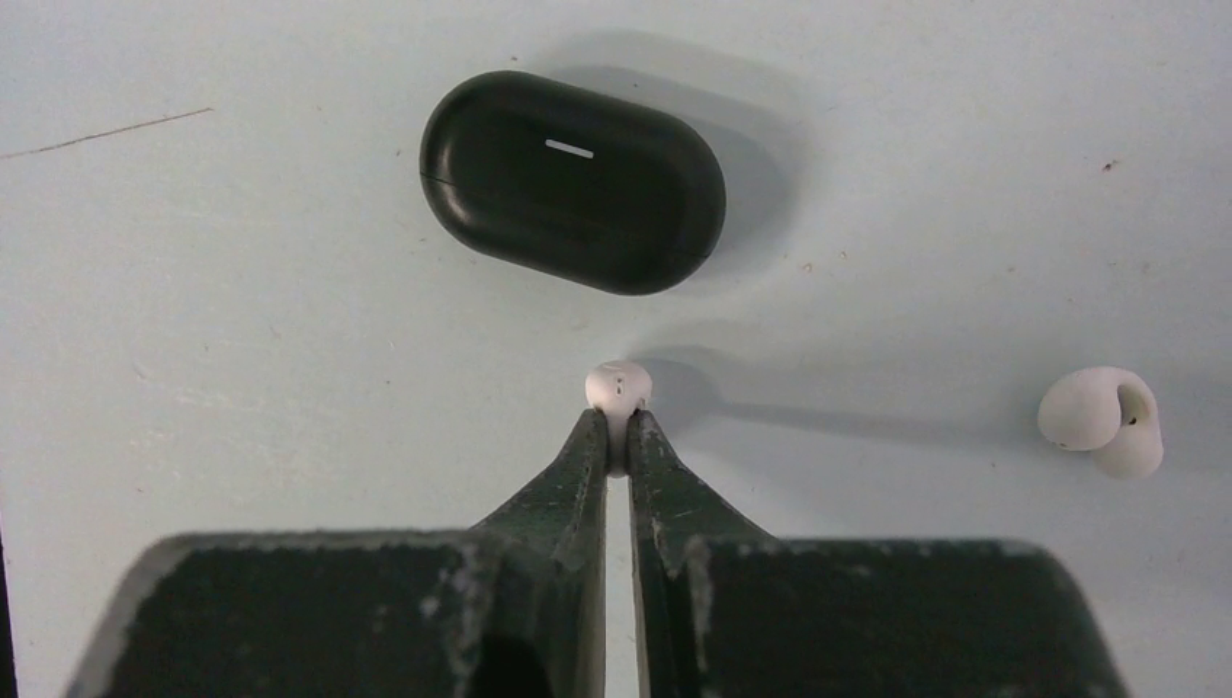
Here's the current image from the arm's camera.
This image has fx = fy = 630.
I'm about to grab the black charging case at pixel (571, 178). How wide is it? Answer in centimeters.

3.8

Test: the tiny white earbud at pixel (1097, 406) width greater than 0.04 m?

No

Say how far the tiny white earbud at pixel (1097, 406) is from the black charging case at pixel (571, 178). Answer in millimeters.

127

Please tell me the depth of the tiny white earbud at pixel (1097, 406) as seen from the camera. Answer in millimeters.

139

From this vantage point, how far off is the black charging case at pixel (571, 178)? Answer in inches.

4.9

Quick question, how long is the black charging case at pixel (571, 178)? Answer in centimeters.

6.5

